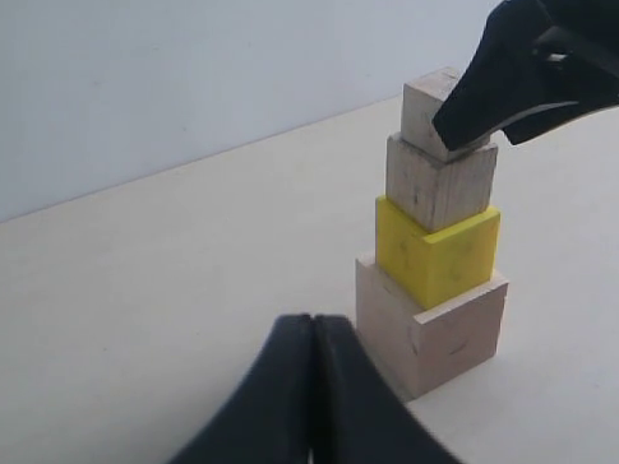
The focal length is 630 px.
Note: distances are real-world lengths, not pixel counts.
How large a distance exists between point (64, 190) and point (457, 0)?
0.49 m

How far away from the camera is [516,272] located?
528 millimetres

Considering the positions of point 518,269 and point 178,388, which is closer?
point 178,388

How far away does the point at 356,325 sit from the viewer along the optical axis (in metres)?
0.48

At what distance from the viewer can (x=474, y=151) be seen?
351 mm

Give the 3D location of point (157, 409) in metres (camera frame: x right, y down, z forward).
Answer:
(-0.103, 0.120, 0.438)

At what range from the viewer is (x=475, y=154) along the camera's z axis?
0.35 metres

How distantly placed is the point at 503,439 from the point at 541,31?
0.862 ft

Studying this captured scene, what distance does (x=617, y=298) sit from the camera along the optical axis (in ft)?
1.65

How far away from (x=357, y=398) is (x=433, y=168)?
10.58 inches

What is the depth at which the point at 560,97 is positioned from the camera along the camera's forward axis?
11.29 inches

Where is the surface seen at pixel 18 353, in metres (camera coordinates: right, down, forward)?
(-0.217, 0.090, 0.479)

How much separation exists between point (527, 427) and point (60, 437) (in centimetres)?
30.4

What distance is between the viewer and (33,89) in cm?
54.6

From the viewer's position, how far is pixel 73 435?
42.5 cm

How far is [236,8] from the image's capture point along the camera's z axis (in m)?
0.60

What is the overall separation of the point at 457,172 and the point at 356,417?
28.3 centimetres

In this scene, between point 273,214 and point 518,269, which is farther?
point 273,214

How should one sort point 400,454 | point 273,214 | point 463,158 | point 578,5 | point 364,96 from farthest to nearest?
point 364,96, point 273,214, point 463,158, point 578,5, point 400,454

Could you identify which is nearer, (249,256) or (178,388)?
(178,388)

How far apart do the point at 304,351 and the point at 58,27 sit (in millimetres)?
513

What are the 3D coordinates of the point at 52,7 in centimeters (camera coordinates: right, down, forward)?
(-21.2, -18.7, 51.5)

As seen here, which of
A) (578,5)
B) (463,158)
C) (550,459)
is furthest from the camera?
(550,459)
